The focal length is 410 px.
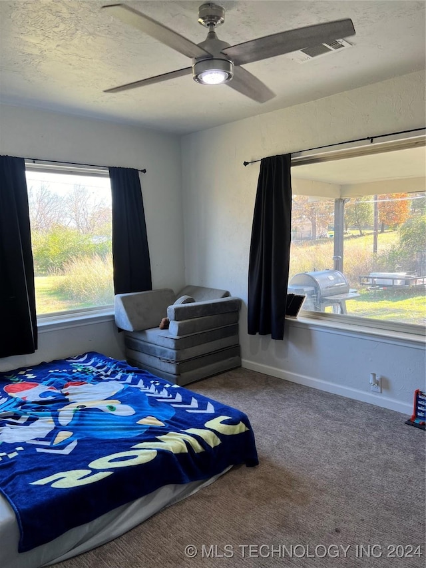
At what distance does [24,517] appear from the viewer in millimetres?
1759

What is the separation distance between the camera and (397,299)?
3393mm

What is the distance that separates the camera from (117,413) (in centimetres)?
276

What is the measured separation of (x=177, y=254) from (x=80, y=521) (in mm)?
3434

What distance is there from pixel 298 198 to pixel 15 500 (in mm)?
3315

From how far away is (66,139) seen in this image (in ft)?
13.1

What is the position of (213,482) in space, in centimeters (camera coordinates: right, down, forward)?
(0, 118, 243)

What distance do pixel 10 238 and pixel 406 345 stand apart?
343 centimetres

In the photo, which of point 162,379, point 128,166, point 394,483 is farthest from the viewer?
point 128,166

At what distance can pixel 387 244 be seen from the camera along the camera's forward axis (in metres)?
3.42

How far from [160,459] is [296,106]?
318cm

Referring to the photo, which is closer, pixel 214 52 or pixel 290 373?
pixel 214 52

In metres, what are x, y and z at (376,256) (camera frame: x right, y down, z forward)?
(1.41, -0.23, 3.51)

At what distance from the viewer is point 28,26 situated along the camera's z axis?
2229 mm

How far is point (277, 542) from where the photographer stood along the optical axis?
1954 millimetres

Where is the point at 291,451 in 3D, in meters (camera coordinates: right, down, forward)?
(0.53, 1.13, 2.74)

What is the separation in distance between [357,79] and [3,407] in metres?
3.53

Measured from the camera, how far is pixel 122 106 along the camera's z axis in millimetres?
3699

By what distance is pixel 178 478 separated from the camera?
2.23 meters

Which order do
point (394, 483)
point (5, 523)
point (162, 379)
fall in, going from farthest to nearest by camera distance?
point (162, 379) > point (394, 483) > point (5, 523)

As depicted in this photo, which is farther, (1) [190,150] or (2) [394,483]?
(1) [190,150]

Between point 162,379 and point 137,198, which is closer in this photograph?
point 162,379

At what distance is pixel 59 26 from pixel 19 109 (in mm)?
1677
